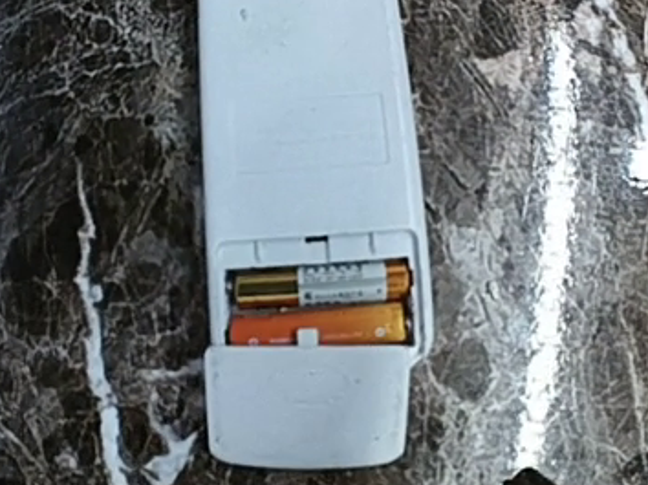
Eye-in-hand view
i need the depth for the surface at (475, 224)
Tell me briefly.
From the viewpoint of this photo, the surface at (475, 224) is 6.6 inches away.
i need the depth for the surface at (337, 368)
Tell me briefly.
From the viewpoint of this photo, the surface at (337, 368) is 5.8 inches away.
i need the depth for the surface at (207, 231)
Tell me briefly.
From the viewpoint of this photo, the surface at (207, 231) is 6.0 inches away.
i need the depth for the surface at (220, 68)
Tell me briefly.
From the viewpoint of this photo, the surface at (220, 68) is 6.0 inches away.
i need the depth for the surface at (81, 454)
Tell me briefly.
From the viewpoint of this photo, the surface at (81, 454) is 6.3 inches away.
